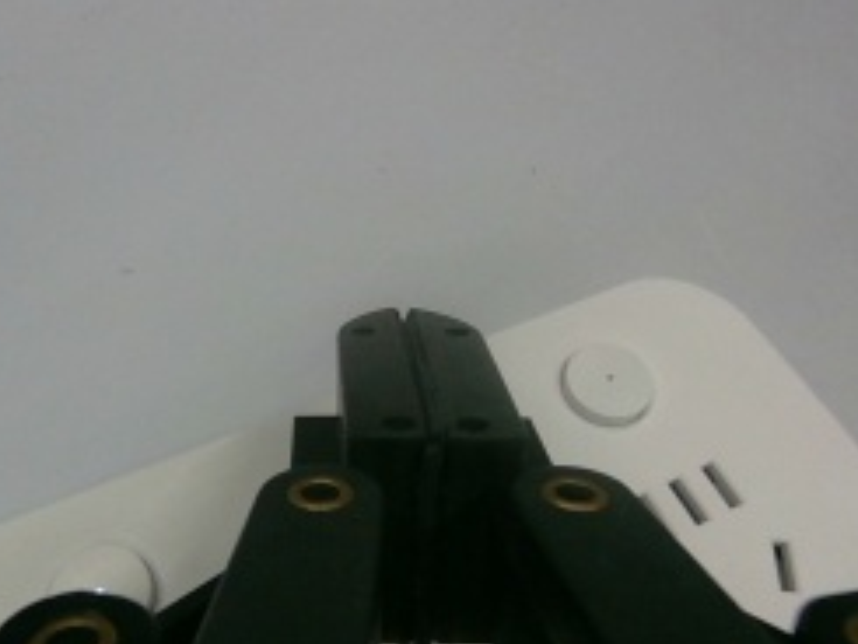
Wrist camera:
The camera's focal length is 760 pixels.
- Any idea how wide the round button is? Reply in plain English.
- A grasp on the round button requires a jaw opening of about 1.5 cm.
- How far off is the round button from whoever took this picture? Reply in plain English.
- The round button is at a depth of 12.4 cm.
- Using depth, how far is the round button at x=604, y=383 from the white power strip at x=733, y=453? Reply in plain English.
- The round button and the white power strip are 2.3 cm apart.
